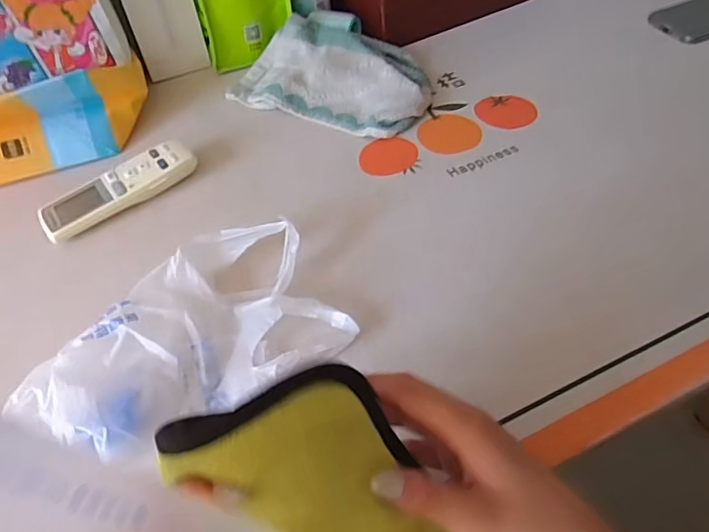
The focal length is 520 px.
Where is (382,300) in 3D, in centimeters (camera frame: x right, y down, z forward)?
(2.3, 2.9, 42.3)

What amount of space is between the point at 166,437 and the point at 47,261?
33.2cm

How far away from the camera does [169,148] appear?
1.712 feet

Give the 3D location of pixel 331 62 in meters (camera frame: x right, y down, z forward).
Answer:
(-0.026, -0.236, 0.597)

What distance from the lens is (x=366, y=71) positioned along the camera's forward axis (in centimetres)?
58.6

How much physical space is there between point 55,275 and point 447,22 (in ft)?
1.798

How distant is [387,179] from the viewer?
0.508 metres

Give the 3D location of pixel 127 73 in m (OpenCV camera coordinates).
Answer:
(-0.257, -0.217, 0.581)

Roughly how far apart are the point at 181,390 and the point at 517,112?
0.434 meters

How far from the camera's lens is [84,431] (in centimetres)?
33.1

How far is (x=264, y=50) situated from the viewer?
25.30 inches

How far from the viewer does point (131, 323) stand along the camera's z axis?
0.376m

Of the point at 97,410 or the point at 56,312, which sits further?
the point at 56,312

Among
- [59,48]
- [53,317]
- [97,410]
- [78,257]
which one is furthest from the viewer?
[59,48]

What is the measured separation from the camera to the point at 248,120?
581 millimetres

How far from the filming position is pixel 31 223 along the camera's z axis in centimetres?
49.9

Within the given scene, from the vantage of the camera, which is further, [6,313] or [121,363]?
[6,313]

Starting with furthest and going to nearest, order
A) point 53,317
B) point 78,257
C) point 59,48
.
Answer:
point 59,48, point 78,257, point 53,317

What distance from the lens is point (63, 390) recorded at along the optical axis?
1.134 ft

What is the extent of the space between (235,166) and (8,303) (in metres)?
0.236

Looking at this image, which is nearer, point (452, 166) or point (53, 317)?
point (53, 317)

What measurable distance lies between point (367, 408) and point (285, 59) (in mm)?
505

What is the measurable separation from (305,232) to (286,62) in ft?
0.876
